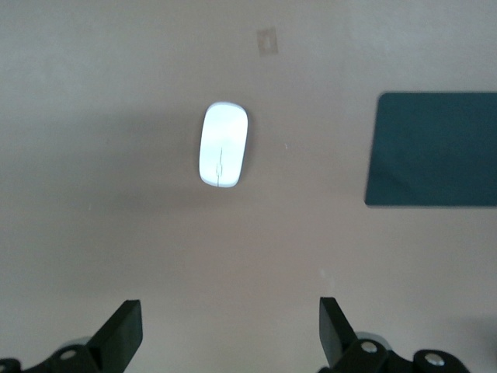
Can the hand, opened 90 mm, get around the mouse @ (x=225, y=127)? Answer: Yes.
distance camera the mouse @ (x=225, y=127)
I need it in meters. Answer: Close to 0.402 m.
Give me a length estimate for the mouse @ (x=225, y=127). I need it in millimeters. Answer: That's around 119 mm.
